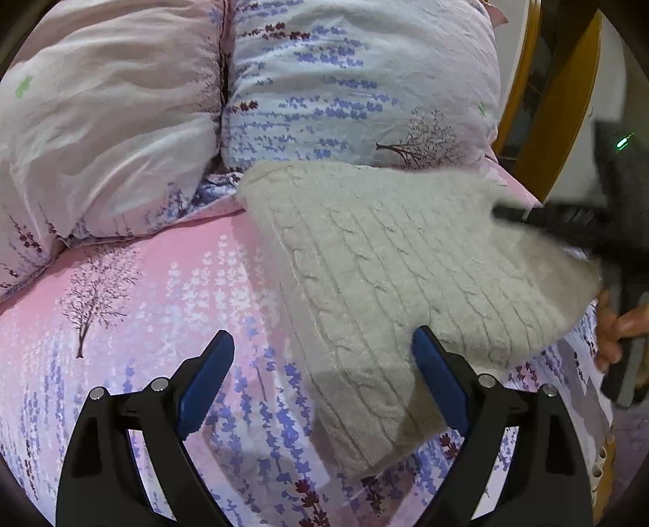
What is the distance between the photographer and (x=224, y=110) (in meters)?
0.21

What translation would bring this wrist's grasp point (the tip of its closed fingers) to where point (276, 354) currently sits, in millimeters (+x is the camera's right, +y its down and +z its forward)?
(-29, 22, 17)

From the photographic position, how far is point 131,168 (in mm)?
154

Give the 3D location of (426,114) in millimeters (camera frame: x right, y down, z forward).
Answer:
(112, -163, 222)

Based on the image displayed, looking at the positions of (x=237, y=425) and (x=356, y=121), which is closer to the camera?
(x=237, y=425)

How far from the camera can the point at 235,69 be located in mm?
182

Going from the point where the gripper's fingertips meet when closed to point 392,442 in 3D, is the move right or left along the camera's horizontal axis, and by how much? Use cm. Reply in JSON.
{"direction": "right", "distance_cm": 3.0}

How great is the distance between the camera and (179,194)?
19.9 centimetres

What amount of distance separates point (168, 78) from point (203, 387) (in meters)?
0.23

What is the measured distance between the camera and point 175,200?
199mm

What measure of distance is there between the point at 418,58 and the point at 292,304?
268mm

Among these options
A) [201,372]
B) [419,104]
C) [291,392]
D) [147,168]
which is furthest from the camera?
[419,104]

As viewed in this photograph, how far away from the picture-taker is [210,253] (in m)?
0.20

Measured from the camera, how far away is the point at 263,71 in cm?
17.5

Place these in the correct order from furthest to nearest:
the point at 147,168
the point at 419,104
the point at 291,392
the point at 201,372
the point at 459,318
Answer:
the point at 419,104 → the point at 147,168 → the point at 291,392 → the point at 459,318 → the point at 201,372

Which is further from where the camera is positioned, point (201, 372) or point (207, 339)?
point (207, 339)

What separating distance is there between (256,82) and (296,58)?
0.04 m

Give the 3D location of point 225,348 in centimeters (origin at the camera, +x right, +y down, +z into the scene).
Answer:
(-4.5, 3.9, 10.4)

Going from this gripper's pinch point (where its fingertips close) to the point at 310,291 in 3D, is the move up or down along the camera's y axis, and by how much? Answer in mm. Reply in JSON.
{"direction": "up", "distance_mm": 21}

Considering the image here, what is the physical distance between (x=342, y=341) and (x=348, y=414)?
0.03 m

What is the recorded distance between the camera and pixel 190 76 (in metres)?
0.15

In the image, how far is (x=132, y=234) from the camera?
18.9 cm

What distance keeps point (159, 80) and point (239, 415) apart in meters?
0.26

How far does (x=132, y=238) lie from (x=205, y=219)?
8.2cm

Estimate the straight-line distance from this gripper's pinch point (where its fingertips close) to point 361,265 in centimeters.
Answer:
4.0

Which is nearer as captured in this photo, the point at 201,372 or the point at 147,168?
the point at 201,372

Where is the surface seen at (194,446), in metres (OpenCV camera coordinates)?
(-0.074, 0.105, 0.100)
